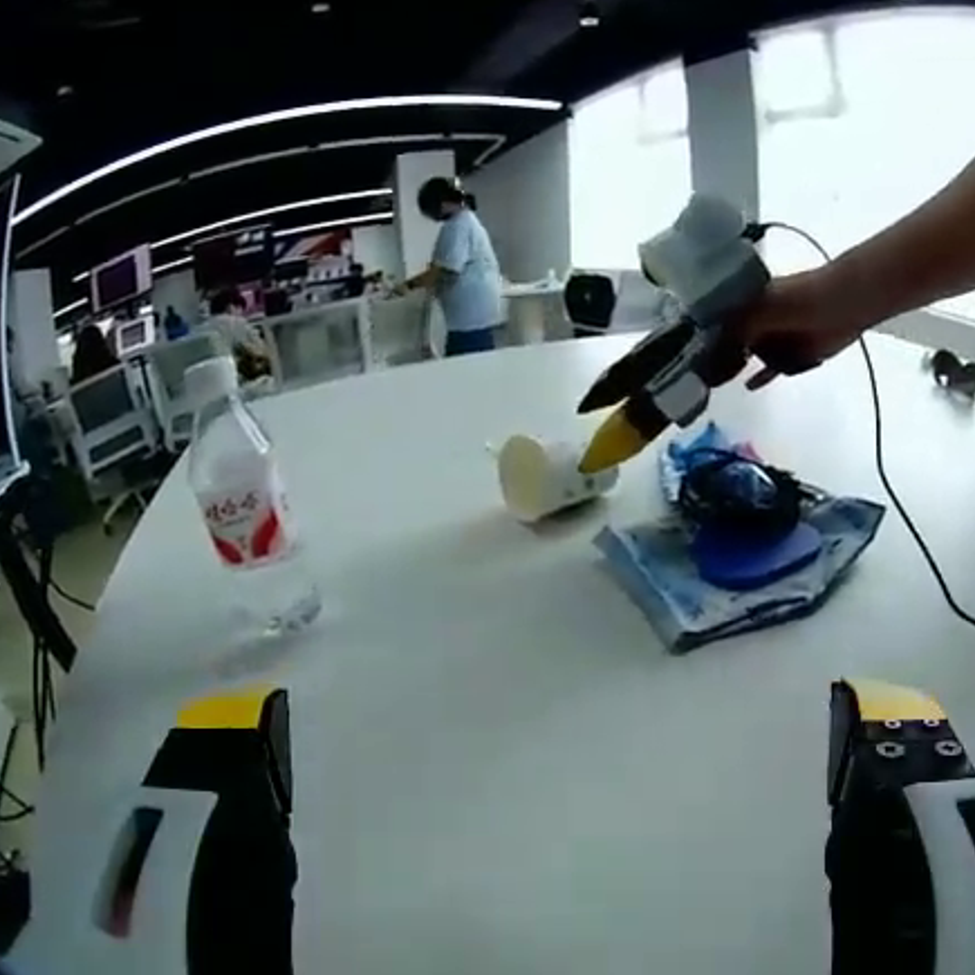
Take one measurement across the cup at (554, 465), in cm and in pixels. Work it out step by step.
Real span ≈ 5.8 cm
Edges: (545, 439), (569, 507)
Apparent span = √((569 - 545)² + (507 - 439)²) = 72 px
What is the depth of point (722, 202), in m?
0.237
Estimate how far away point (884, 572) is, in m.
0.291
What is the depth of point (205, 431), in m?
0.209
